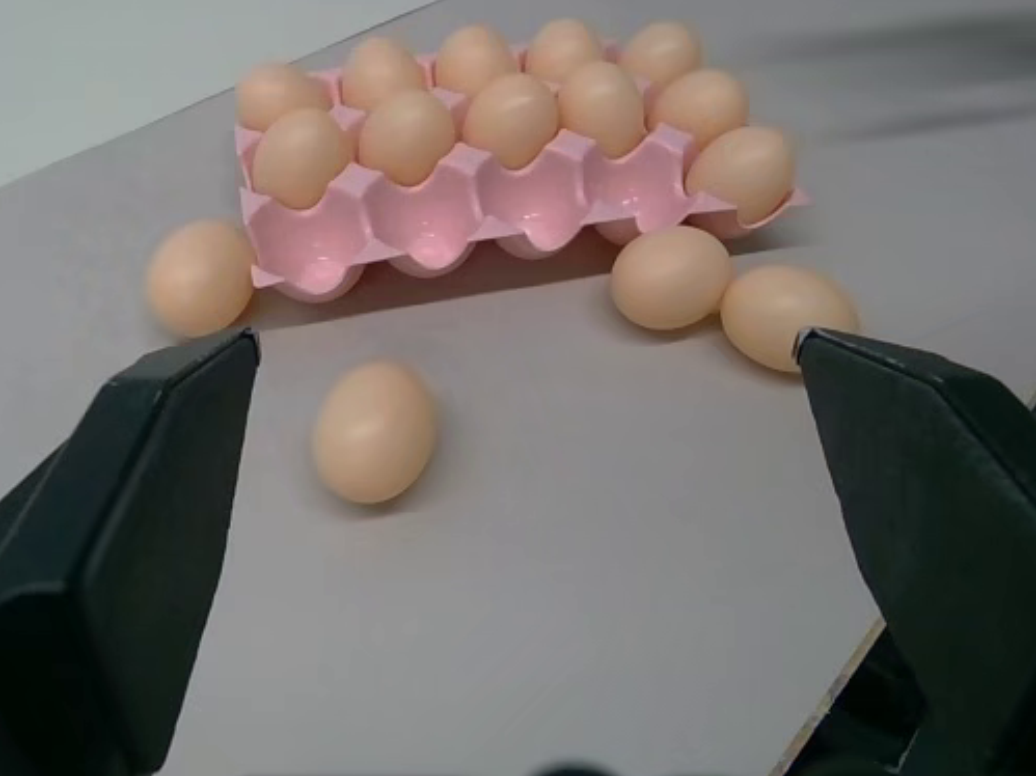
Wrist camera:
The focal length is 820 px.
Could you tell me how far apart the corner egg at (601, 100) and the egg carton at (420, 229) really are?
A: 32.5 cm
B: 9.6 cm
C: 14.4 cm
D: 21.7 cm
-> B: 9.6 cm
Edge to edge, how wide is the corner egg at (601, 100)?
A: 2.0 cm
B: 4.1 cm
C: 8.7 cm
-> B: 4.1 cm
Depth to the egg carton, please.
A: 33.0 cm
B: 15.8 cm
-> A: 33.0 cm
